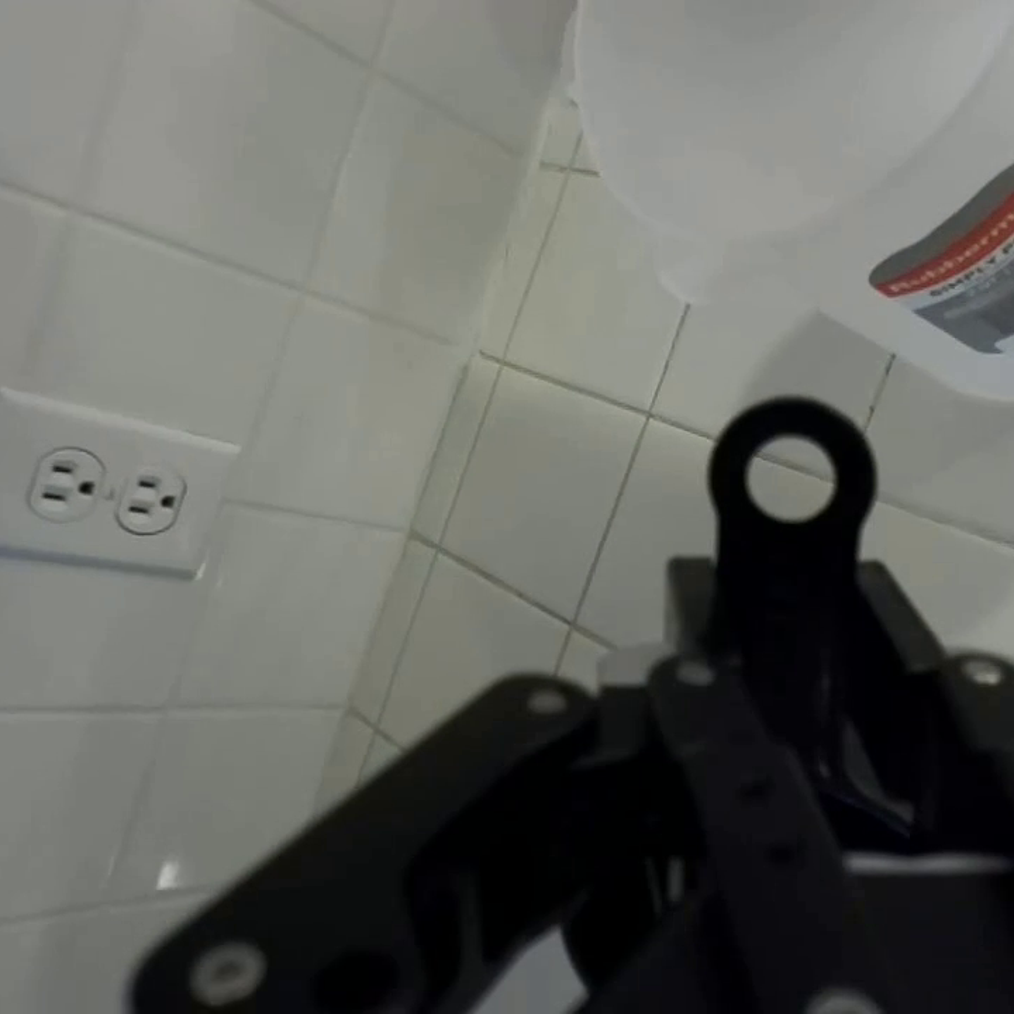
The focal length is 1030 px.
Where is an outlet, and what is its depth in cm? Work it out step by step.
Location: (96, 487)
Endpoints: (77, 561), (114, 414)
Span in pixels = √((114 - 77)² + (561 - 414)²) = 152 px
True span ≈ 7.0 cm
Distance from the camera = focal length · true span / span in pixels = 1030 · 7.0 / 152 = 47.4 cm
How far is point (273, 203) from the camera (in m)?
0.49
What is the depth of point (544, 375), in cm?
56.3
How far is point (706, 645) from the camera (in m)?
0.14
